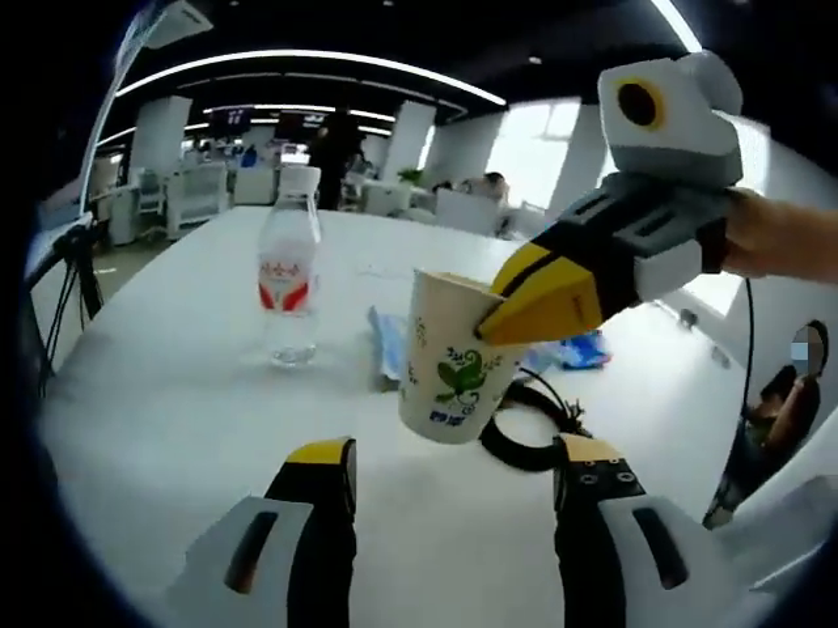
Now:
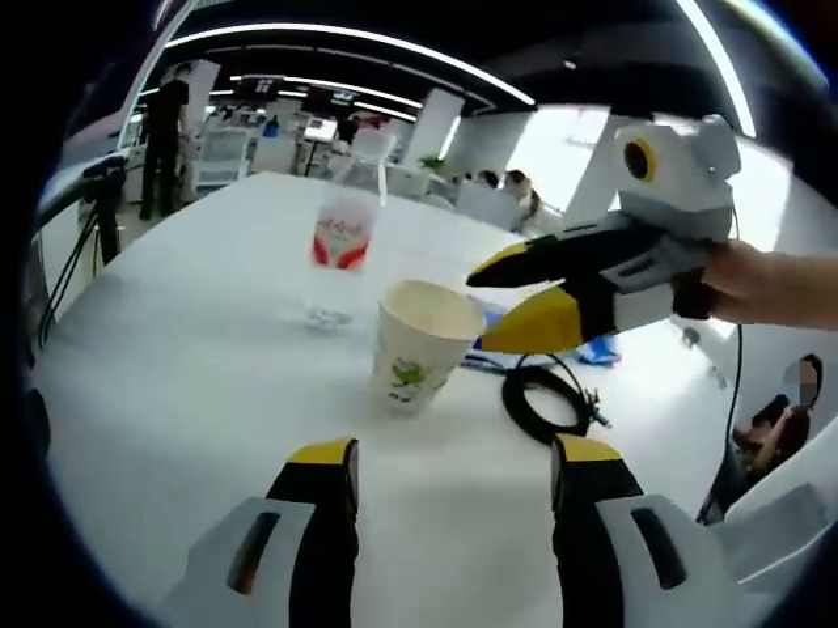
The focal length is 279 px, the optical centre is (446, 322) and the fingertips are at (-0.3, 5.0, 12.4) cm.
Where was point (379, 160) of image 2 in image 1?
[308, 194]
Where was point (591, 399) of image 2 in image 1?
[573, 412]
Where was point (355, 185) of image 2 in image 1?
[286, 224]
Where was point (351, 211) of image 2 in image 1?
[286, 252]
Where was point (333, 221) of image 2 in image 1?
[270, 265]
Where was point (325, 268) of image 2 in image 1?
[274, 312]
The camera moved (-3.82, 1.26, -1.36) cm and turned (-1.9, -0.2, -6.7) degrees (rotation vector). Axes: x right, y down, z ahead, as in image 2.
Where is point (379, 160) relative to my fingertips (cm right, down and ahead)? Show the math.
In image 1: (308, 194)
Lens distortion: too large to triangulate
Estimated depth ≈ 18.3 cm
Right of the camera ≈ -5.2 cm
Down from the camera ≈ -12.5 cm
Offset = (right, down, depth) - fingertips = (-5.2, -12.5, 18.3) - (-0.3, 5.0, 12.4) = (-4.9, -17.5, 5.9) cm
Would closing now pinch that exact spot? no
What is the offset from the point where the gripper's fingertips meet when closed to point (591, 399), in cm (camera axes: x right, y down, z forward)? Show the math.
In image 1: (573, 412)
Lens distortion: too large to triangulate
Estimated depth ≈ 27.7 cm
Right of the camera ≈ 16.4 cm
Down from the camera ≈ 8.7 cm
Offset = (right, down, depth) - fingertips = (16.4, 8.7, 27.7) - (-0.3, 5.0, 12.4) = (16.7, 3.7, 15.3) cm
Would closing now pinch that exact spot? no
